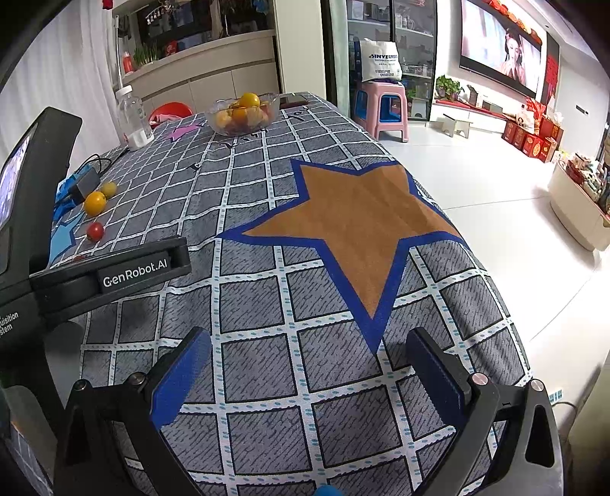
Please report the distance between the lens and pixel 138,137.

~37.2 cm.

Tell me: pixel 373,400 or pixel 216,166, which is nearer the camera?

Pixel 373,400.

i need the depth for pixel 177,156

~29.8 cm.

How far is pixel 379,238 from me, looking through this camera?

~15.2 cm.

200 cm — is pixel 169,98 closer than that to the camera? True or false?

True.

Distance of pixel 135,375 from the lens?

~6.2 cm.

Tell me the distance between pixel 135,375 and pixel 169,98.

~170.2 cm.

